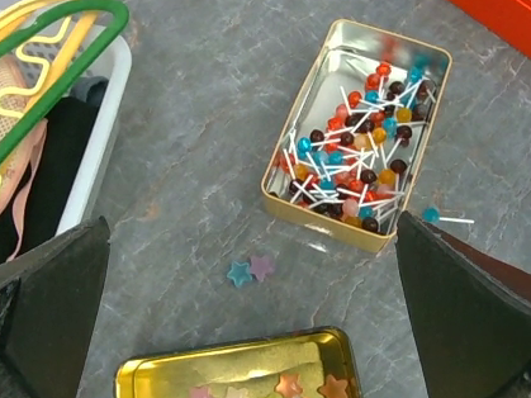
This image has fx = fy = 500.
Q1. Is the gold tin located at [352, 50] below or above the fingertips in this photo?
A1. Above

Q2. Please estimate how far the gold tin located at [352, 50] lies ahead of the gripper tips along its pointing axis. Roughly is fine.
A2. 33 cm

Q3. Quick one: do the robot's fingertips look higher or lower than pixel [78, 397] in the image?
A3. Higher

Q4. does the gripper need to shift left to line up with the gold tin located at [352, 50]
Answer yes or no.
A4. No

